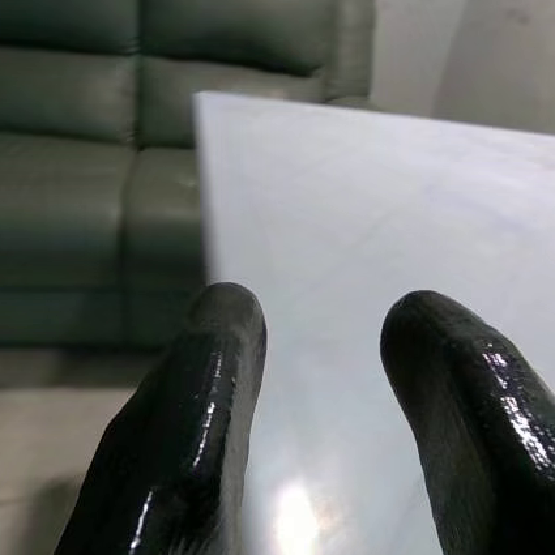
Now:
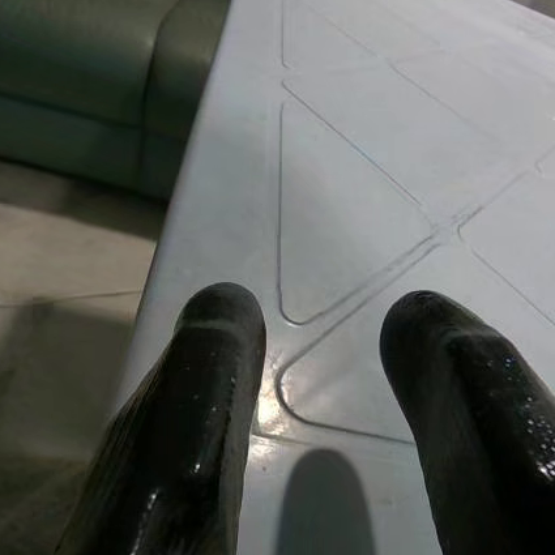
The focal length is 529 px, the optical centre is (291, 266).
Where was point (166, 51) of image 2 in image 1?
[133, 216]
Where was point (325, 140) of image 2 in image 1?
[339, 362]
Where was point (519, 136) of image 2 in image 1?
[478, 285]
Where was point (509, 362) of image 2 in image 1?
on the gripper
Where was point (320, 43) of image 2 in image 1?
[299, 248]
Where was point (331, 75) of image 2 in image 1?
[318, 283]
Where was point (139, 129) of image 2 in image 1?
[120, 291]
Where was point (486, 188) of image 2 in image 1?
hidden
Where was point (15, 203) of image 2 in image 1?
[10, 387]
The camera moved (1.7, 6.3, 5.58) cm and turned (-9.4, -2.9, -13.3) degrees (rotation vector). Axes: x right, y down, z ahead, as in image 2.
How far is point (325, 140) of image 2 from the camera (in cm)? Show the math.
Same point in image 1: (339, 362)
Lens distortion: small
With the camera's turn undone = (339, 362) rotated by (9.4, 2.9, 13.3) degrees = (352, 287)
Shift in y = 287 - 140 = 147 px
Pixels from centre = 287 - 266 = 21 px
Depth = (focal length * move down - pixels from centre * move ahead) / shift = (529 * 6.3 - 21 * 5.58) / 147 = (3332.7 - 117.18) / 147 = 3215.52 / 147 = 21.9 cm
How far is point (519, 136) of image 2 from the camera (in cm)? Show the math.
Same point in image 1: (478, 285)
Lens distortion: small
With the camera's turn undone = (478, 285) rotated by (9.4, 2.9, 13.3) degrees = (509, 245)
Shift in y = 245 - 136 = 109 px
Pixels from centre = 245 - 266 = -21 px
Depth = (focal length * move down - pixels from centre * move ahead) / shift = (529 * 6.3 - (-21) * 5.58) / 109 = (3332.7 - (-117.18)) / 109 = 3449.88 / 109 = 31.7 cm
